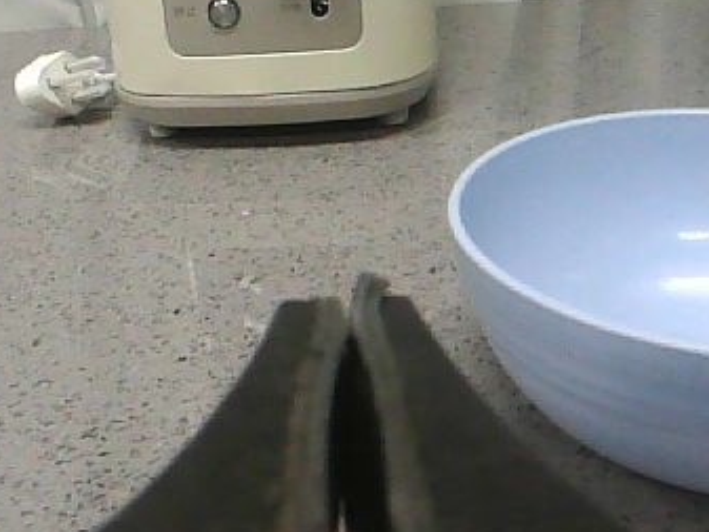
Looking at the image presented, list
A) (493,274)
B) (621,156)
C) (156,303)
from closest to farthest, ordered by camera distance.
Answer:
(493,274) < (621,156) < (156,303)

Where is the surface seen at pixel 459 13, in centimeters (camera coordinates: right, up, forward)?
(6.8, 16.2, 65.0)

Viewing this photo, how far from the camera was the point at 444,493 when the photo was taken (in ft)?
0.245

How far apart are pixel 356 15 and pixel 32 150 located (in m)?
0.164

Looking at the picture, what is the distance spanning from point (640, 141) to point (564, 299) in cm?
5.3

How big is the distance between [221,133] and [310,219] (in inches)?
4.22

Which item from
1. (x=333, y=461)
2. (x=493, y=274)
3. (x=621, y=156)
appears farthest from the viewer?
(x=621, y=156)

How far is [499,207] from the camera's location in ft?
0.927

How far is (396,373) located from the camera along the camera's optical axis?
0.314 feet

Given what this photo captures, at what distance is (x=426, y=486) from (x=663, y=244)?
250 millimetres

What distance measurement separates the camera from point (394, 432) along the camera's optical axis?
0.084m

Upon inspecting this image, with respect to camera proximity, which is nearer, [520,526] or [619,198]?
[520,526]

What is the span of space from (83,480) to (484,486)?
0.202 m

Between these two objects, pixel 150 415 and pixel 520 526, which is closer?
pixel 520 526

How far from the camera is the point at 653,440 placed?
0.216 meters

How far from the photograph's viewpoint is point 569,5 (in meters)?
0.656

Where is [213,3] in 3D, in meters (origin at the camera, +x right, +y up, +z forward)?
(-0.058, 0.108, 0.416)

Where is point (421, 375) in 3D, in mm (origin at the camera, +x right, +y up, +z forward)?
(6, -10, 95)

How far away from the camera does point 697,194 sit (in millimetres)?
308

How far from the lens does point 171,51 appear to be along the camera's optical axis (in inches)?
16.88

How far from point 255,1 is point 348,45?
4.3cm

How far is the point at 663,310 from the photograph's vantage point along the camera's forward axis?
302 mm
